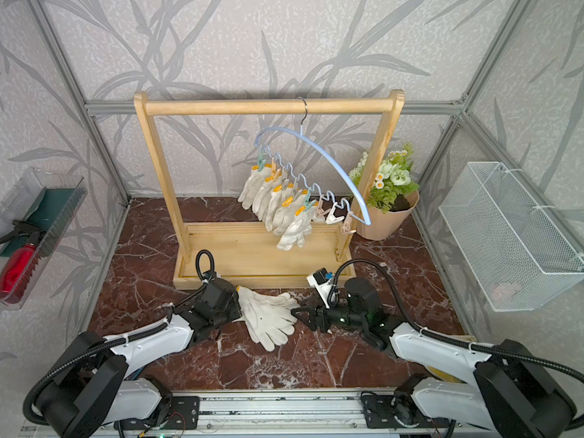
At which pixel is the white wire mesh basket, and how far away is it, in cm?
(524, 263), 62.6 cm
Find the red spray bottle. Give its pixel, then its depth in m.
(11, 283), 0.571 m
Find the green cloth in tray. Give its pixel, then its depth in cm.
(46, 214), 73.8 cm
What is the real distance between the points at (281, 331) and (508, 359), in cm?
52.1
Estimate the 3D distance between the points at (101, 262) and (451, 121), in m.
1.292
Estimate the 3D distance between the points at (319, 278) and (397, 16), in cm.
70.8
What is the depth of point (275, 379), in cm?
80.5
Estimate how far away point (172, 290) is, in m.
0.969
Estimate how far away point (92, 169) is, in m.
1.042
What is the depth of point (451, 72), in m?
0.900
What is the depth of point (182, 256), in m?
0.992
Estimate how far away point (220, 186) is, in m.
1.243
